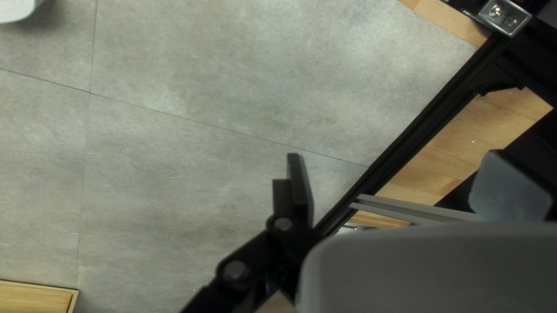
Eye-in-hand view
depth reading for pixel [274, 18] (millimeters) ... 243
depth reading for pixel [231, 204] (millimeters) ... 401
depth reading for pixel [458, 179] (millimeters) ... 425
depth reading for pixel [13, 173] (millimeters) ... 321
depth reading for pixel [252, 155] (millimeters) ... 344
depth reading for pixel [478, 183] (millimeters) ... 150
